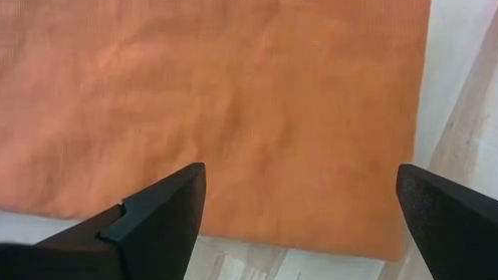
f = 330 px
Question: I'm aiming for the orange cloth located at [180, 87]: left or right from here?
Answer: left

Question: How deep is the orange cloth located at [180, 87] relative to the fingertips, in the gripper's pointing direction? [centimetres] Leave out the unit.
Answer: 5.2

